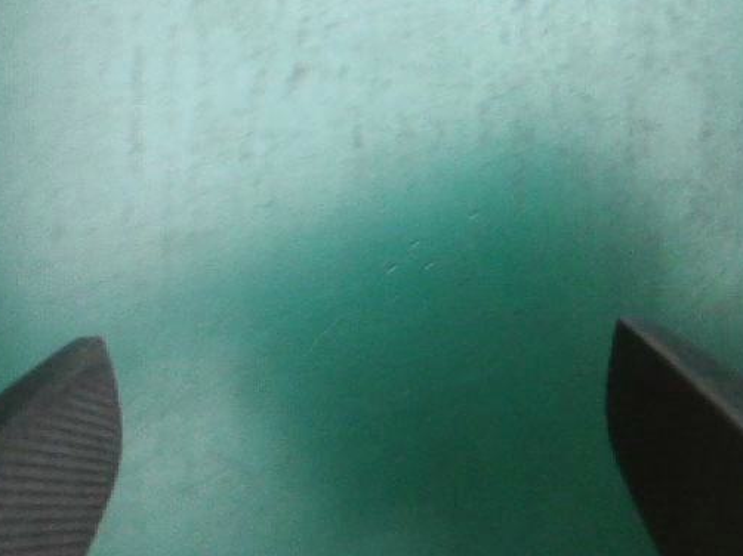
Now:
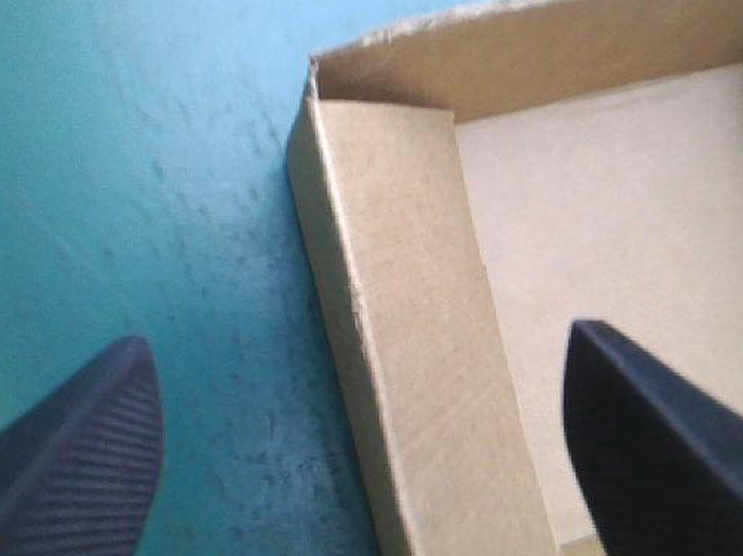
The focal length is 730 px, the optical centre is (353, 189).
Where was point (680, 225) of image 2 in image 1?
out of view
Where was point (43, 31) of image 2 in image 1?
out of view
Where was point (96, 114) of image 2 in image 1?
out of view
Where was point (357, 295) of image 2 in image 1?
out of view
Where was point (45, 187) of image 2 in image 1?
out of view
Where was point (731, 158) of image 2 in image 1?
out of view
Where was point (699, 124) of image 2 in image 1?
out of view
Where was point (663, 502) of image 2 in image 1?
on the gripper
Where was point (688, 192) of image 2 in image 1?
out of view
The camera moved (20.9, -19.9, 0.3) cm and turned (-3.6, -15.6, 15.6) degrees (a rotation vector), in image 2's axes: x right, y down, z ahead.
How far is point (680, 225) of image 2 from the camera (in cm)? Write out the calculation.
Same point in image 1: out of view, so can't triangulate
Estimated depth ≈ 32.1 cm
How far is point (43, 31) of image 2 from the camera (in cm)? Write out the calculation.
Same point in image 1: out of view, so can't triangulate
Estimated depth ≈ 28.5 cm
